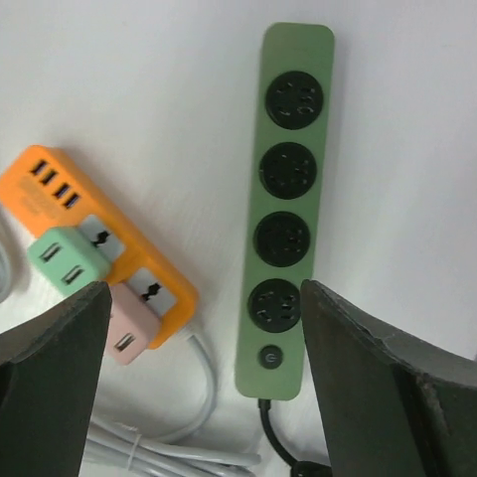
Prompt: Should a hand pushing the orange socket strip toward the gripper rest on its right side, camera's view?
Response: No

Prompt: Which gripper side, left or right, should face the teal plug for a sideways push, as the camera sees it?
Response: Left

Prompt: Would moving the gripper left in the camera's view bring it closer to the orange socket strip?
Response: Yes

Prompt: If a curtain were drawn across the photo starting from the right edge, would the teal plug be hidden before the centre is?
Response: No

